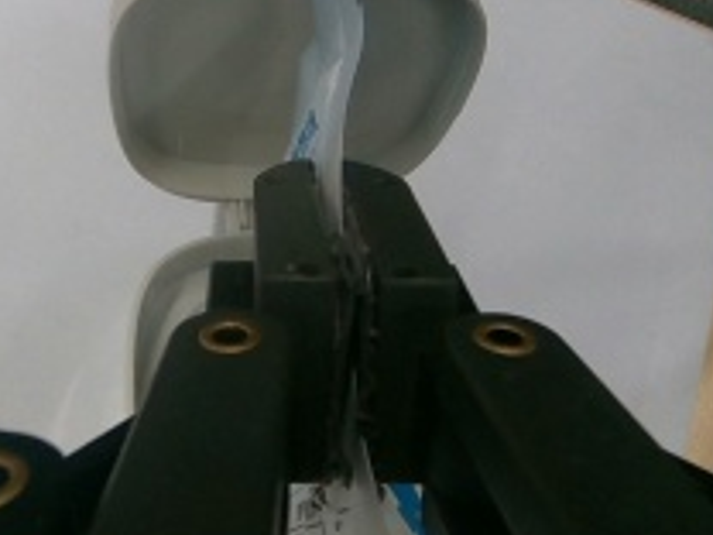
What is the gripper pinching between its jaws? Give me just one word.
Packet
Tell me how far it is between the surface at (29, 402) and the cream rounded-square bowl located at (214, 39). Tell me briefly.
About 169 millimetres, straight-line.
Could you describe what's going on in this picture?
A dark gripper with brass-coloured rings at its joints has its jaws closed on a thin, pale plastic packet with blue printing. Behind it are two pale, rounded, shallow shapes that look like the halves of an open case. They lie on a plain whitish surface.
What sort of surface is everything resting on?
A plain, whitish flat surface
